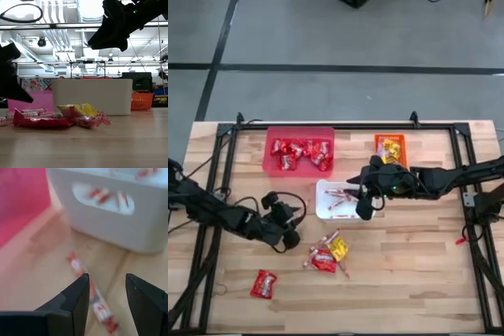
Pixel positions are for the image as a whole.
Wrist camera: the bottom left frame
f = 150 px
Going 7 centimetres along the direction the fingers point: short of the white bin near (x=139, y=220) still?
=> no
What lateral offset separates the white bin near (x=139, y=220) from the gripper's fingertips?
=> right by 1.1 inches
